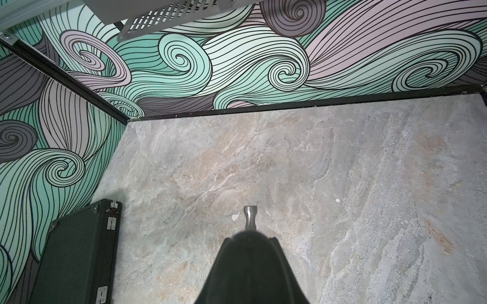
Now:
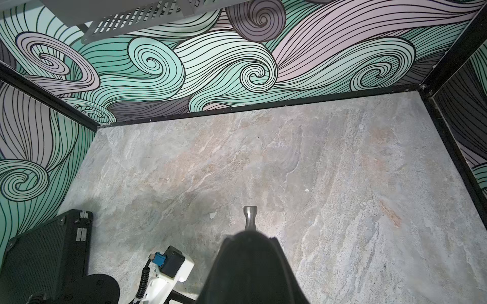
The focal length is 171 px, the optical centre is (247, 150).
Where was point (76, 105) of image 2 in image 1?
[109, 99]
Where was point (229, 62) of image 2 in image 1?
[258, 59]
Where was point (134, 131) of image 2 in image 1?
[161, 126]
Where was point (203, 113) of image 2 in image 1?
[227, 110]
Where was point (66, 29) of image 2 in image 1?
[103, 26]
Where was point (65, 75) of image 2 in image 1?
[101, 71]
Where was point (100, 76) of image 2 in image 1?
[131, 72]
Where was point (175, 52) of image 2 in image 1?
[204, 48]
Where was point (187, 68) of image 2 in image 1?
[215, 65]
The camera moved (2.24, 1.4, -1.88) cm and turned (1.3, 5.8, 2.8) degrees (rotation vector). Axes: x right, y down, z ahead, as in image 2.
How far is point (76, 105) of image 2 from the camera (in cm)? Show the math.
In image 1: (109, 99)
Lens distortion: small
Without the rotation = (109, 99) rotated by (-1.3, -5.8, -2.8) degrees = (76, 106)
Disparity in y = 106 − 105 = 1 px, too small to triangulate
Depth ≈ 64.9 cm
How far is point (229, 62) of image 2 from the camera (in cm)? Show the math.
In image 1: (258, 59)
Lens distortion: small, but non-square pixels can throw off triangulation
Depth ≈ 48.0 cm
